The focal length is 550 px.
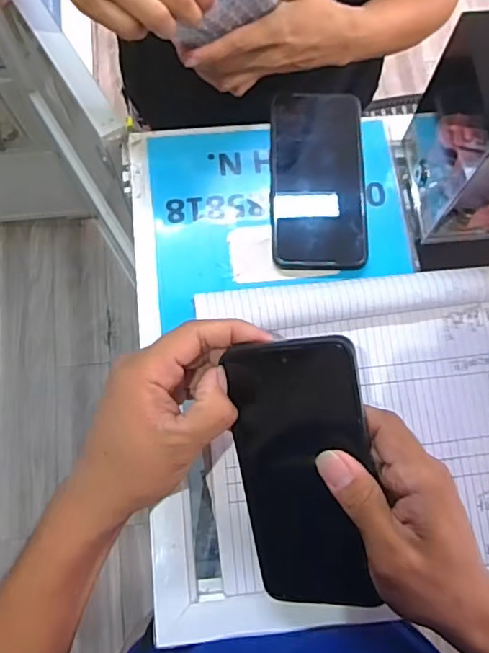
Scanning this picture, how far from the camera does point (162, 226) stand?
46.0 cm

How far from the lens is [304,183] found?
464 millimetres

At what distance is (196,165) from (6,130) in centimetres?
106.6

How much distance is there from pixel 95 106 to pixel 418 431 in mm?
389

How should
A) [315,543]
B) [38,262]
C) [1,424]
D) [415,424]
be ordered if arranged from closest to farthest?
[315,543]
[415,424]
[1,424]
[38,262]

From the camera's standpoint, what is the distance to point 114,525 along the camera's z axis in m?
0.32

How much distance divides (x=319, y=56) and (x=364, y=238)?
0.543ft

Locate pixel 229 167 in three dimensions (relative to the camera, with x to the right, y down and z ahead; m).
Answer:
(-0.013, -0.138, 0.479)

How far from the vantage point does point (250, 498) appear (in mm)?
341

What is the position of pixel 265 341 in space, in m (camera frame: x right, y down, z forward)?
(0.013, 0.009, 0.325)

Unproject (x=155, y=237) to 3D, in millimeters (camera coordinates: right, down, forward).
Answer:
(-73, -74, 456)

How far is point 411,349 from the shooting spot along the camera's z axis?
42.2cm

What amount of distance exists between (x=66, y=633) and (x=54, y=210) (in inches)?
61.13

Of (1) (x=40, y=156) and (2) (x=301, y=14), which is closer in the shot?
(2) (x=301, y=14)

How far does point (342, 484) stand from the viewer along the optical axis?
0.30 metres

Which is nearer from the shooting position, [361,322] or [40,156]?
[361,322]

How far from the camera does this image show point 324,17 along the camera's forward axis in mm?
459

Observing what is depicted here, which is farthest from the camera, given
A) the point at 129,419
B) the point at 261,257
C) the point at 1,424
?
the point at 1,424

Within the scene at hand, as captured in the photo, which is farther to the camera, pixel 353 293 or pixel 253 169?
pixel 253 169

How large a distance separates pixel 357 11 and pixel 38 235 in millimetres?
1386

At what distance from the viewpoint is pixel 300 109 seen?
0.49 metres

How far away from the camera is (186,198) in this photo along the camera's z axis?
1.541 ft

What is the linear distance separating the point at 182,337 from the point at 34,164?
1.53 metres
